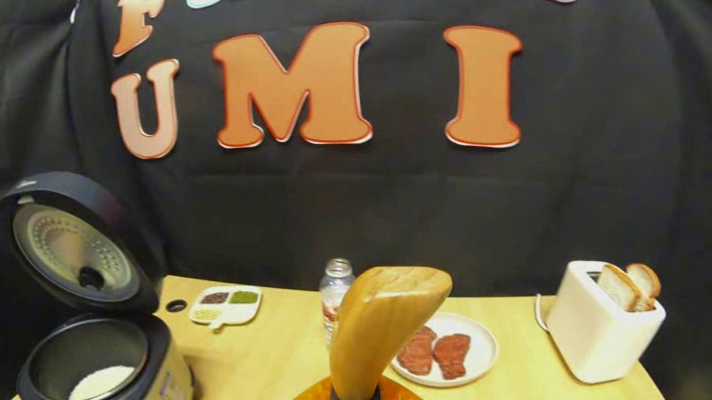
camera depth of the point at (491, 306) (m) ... 0.606
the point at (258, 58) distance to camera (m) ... 0.614
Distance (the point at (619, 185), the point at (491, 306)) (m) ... 0.444
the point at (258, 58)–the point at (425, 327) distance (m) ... 0.698
